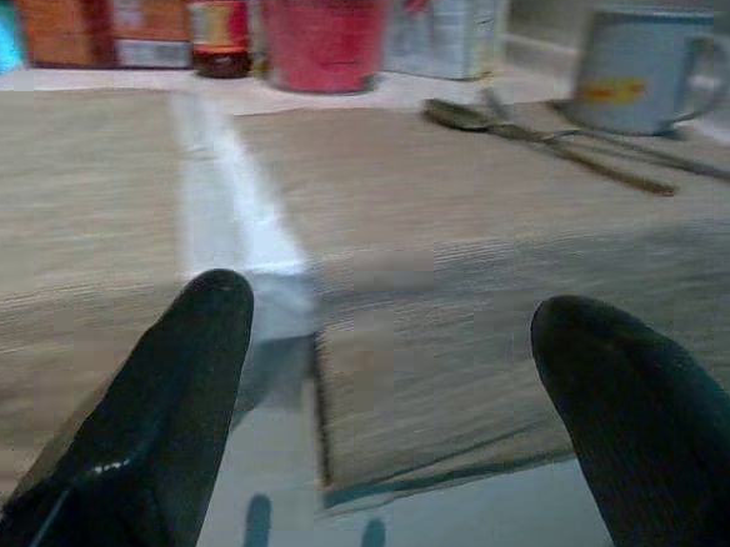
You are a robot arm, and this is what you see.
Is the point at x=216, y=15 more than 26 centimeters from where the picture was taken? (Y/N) Y
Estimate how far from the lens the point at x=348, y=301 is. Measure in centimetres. 20.0 centimeters
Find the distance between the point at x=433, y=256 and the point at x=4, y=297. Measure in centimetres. 15.2 centimeters
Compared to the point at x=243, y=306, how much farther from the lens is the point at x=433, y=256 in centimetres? 11.1 centimeters
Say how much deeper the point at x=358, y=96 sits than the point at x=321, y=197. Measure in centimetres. 21.0 centimeters
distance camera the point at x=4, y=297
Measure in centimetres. 16.3 centimeters
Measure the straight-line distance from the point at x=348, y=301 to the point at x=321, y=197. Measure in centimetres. 6.6 centimeters
